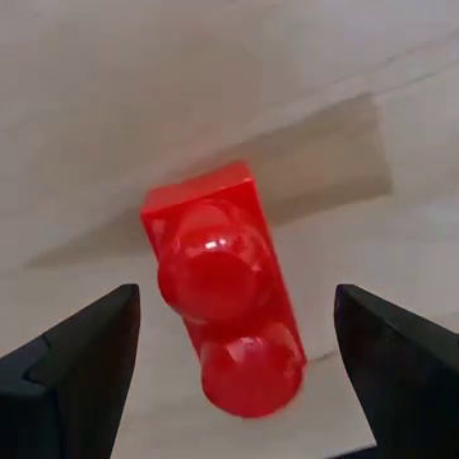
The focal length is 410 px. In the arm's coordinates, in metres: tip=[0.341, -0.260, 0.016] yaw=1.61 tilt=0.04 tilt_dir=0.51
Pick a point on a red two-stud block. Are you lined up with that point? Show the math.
Red two-stud block: pixel (221, 293)
Spot straight below the gripper: (242, 304)
Error right in the image ≈ -0.007 m
Error up in the image ≈ 0.012 m
Image right, in the arm's axes = (cos(yaw), sin(yaw)) = (cos(1.61), sin(1.61)) = (-0.039, 0.999)
Image up, in the arm's axes = (-sin(yaw), cos(yaw)) = (-0.999, -0.039)
Move = error right × image right + error up × image up = -0.007 × (-0.039, 0.999) + 0.012 × (-0.999, -0.039) = (-0.012, -0.007) m
Goal = tip + move = (0.341, -0.260) + (-0.012, -0.007) = (0.329, -0.267) m
Distance to move = √((-0.012)² + (-0.007)²) = 0.014 m
Lined up (within 0.02 m)? 0.014 < 0.02, so yes
